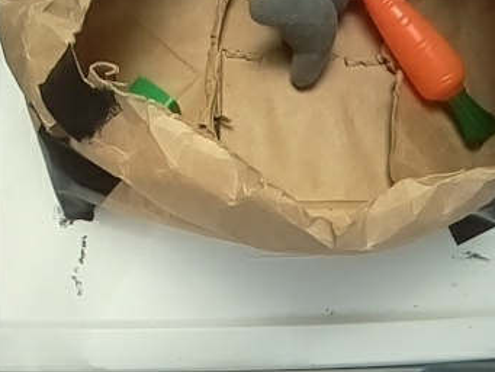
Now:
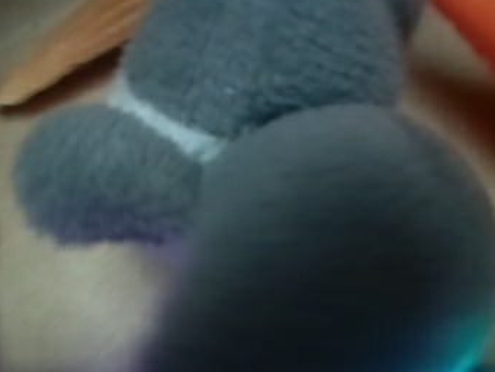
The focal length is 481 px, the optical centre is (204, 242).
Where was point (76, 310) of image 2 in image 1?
[248, 23]
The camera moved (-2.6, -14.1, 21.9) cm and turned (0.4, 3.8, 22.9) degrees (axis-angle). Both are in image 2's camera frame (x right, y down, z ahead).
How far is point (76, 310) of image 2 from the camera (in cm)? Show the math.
In image 1: (248, 23)
Lens distortion: small
Corrected for the turn = (248, 23) rotated by (-0.4, -3.8, -22.9) degrees = (129, 33)
Disparity in y = 33 - 310 = -277 px
Pixels from centre = 33 - 242 = -209 px
Depth = (focal length * move down - pixels from centre * move ahead) / disparity = (481 * (-14.1) - (-209) * 21.9) / (-277) = (-6782.1 - (-4577.1)) / (-277) = -2205 / (-277) = 8.0 cm
